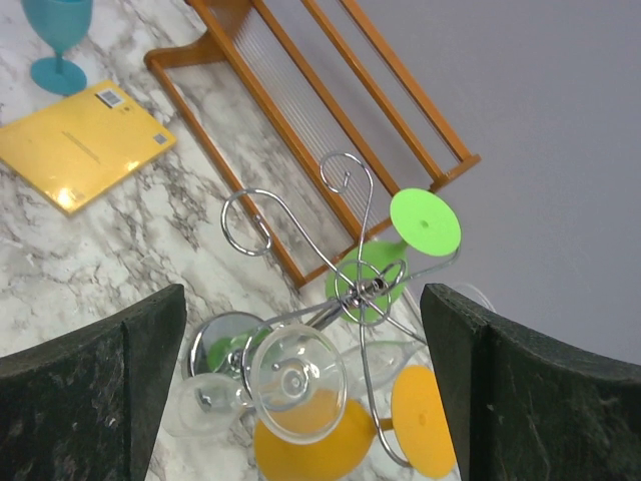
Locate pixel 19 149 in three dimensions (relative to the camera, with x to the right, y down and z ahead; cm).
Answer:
(-41.1, -12.5, 52.8)

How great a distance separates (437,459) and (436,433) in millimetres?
18

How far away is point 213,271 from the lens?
60.8 cm

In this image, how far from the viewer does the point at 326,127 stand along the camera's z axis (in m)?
0.719

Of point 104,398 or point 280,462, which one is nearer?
point 104,398

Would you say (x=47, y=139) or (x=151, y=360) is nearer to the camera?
(x=151, y=360)

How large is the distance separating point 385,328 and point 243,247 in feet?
0.977

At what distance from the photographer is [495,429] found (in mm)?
90

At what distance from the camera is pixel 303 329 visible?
25.5cm

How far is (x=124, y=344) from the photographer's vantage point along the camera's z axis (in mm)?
100

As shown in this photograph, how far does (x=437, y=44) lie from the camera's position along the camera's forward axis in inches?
24.36

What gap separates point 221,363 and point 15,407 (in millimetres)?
501

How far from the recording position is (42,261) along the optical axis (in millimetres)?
497

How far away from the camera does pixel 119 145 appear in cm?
60.3

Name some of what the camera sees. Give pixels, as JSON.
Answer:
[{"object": "clear wine glass", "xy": [297, 381]}]

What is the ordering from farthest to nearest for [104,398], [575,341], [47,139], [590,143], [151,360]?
1. [575,341]
2. [47,139]
3. [590,143]
4. [151,360]
5. [104,398]

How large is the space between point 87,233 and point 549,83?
2.176ft

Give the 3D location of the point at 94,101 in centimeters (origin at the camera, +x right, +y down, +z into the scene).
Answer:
(-35.8, -22.1, 61.4)
